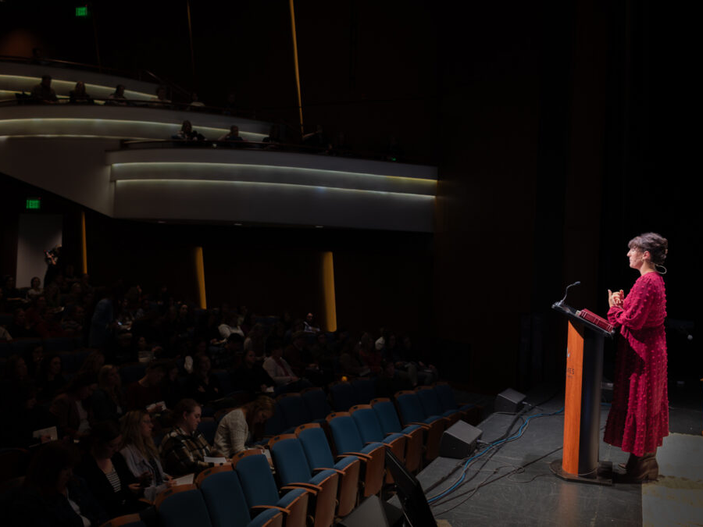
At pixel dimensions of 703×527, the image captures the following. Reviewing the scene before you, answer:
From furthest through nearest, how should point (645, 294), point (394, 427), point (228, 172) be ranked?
point (228, 172), point (394, 427), point (645, 294)

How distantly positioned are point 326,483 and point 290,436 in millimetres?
434

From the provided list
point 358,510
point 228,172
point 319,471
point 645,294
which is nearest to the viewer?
point 358,510

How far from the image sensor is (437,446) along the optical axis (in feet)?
16.0

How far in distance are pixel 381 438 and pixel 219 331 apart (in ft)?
11.7

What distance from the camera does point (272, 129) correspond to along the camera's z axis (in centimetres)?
984

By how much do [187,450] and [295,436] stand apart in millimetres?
617

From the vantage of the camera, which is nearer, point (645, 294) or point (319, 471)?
point (645, 294)

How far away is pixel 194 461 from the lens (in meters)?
3.47

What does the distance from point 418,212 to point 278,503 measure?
23.7 feet

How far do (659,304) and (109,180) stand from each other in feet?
28.7

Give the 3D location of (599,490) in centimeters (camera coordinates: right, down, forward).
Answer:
(125, 115, 306)

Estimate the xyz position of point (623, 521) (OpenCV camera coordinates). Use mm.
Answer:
(1222, 1160, 2714)

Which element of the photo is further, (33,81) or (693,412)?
(33,81)

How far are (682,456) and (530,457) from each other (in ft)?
2.92

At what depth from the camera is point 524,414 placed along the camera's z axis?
17.4 feet

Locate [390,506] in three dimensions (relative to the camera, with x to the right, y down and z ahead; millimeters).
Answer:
(158, 989, 2492)

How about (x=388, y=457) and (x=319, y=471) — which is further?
(x=319, y=471)

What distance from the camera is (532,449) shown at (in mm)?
3980

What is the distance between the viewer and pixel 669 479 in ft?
10.4

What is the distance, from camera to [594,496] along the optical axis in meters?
2.99

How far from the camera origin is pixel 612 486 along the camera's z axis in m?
3.10

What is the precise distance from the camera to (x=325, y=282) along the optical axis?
11232mm
